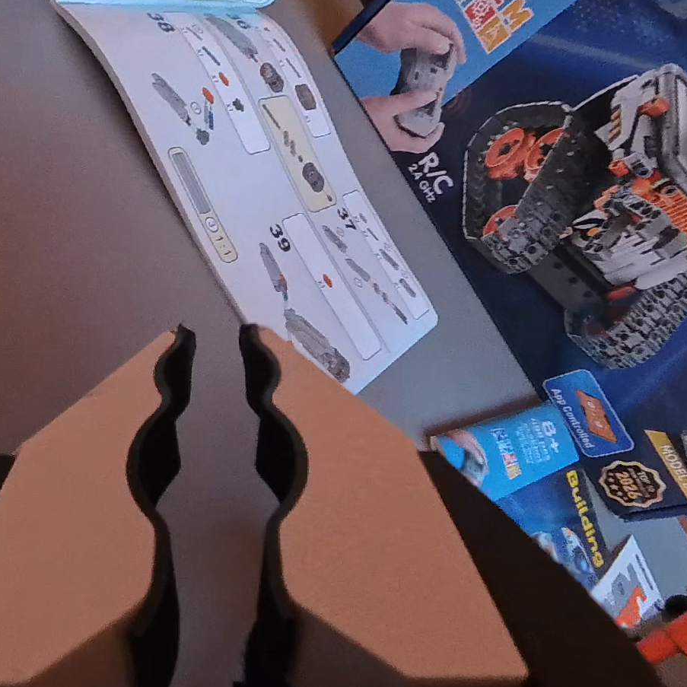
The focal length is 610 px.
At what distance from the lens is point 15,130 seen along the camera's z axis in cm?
18.5

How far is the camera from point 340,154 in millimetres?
320

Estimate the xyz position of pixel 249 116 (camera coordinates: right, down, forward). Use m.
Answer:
(-0.045, -0.099, 0.272)

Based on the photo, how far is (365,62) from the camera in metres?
0.352

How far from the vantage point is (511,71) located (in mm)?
323

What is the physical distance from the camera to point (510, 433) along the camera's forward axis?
1.086 ft

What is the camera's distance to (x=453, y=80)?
1.102ft

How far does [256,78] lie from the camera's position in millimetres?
285

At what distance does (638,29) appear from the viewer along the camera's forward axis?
11.68 inches

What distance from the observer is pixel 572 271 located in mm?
346
